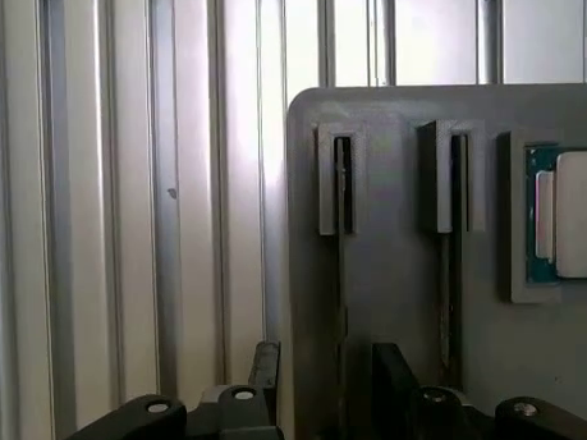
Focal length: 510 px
From where the camera stands, is point (228, 411) or point (569, 28) closer?

point (228, 411)

The ram at pixel (340, 279) is how far from the camera?

17.4 cm

How far back from the lens is point (574, 400)?

18.2 cm

depth from camera for point (457, 360)

17.5 cm

what depth is point (480, 289) at

17.9 cm

i need the depth for point (402, 35)

18.2 cm

